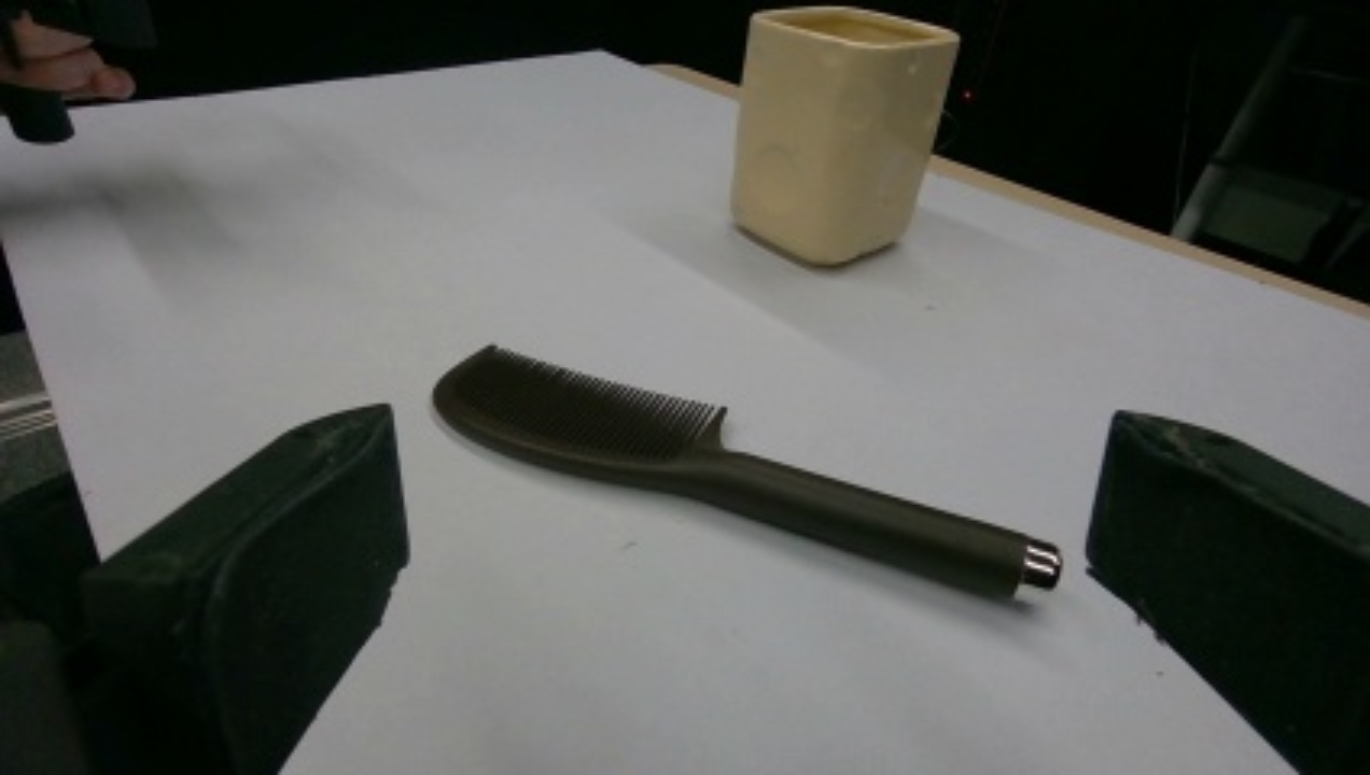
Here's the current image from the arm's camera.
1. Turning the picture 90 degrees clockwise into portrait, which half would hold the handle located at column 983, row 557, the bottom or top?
Bottom.
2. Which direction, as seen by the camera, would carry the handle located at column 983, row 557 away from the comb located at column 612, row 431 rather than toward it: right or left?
Right.
